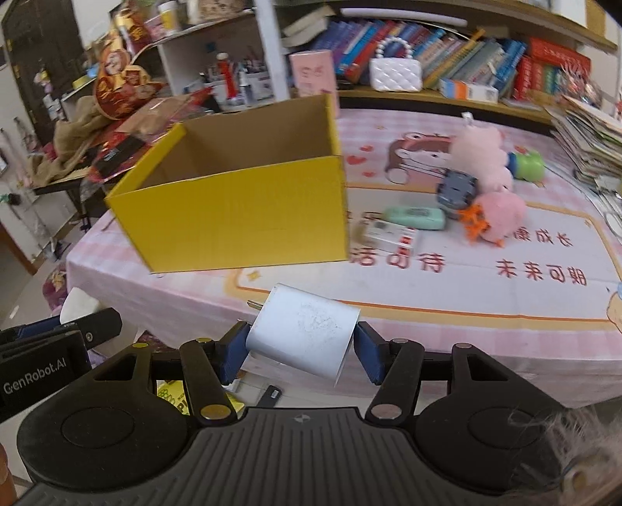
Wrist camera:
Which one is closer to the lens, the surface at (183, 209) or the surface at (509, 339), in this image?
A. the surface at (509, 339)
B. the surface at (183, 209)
A. the surface at (509, 339)
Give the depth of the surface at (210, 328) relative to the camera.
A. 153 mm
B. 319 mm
B. 319 mm
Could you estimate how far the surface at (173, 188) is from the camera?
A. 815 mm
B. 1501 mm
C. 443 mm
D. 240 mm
D. 240 mm
